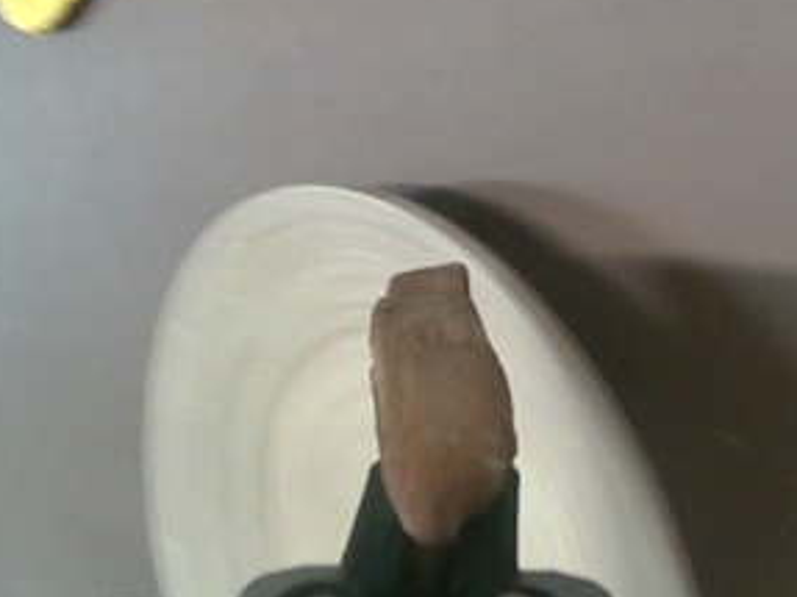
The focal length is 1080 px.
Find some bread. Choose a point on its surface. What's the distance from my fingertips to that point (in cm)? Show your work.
Where the fingertips would meet: at (449, 531), depth ≈ 16.4 cm
Bread: at (442, 398), depth ≈ 16.2 cm
Ahead = object depth - fingertip depth = 16.2 - 16.4 = -0.2 cm
Right of the fingertips ≈ -0.1 cm
Down from the fingertips ≈ -2.1 cm
Distance = sqrt(ahead^2 + right^2 + down^2) = sqrt((-0.2)^2 + (-0.1)^2 + (-2.1)^2) = 2.1 cm
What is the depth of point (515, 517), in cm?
14.4
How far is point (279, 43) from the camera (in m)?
0.461
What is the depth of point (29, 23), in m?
0.604
